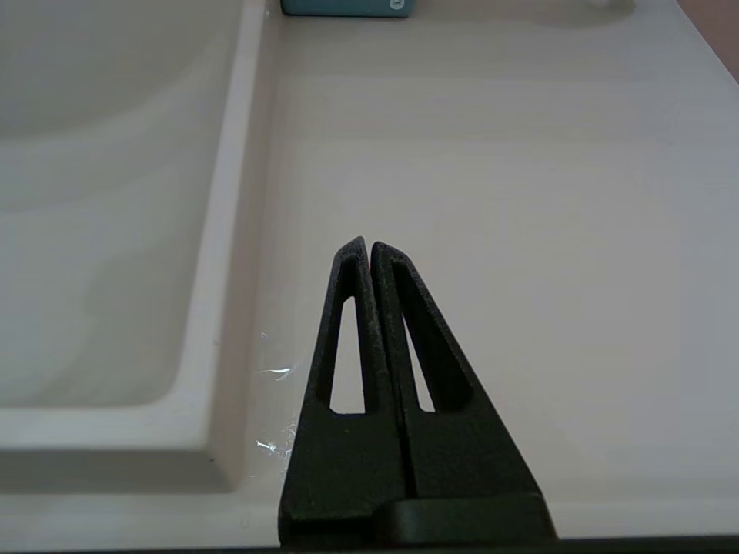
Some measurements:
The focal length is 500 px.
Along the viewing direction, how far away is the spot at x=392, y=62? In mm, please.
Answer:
412
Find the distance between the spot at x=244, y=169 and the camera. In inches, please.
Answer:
11
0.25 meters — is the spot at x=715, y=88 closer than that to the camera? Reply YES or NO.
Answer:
NO.
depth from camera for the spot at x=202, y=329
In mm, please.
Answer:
213
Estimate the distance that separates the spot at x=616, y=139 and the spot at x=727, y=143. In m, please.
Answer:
0.08
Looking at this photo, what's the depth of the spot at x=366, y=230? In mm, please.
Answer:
317
